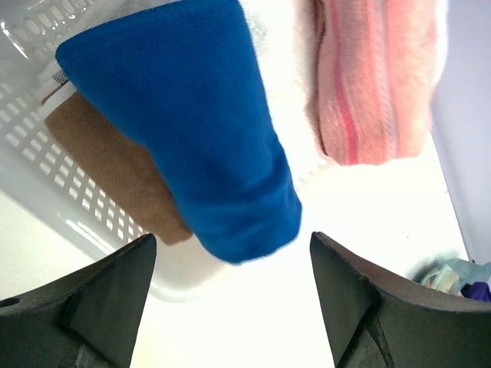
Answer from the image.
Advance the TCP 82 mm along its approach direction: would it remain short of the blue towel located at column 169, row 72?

nope

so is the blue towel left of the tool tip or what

yep

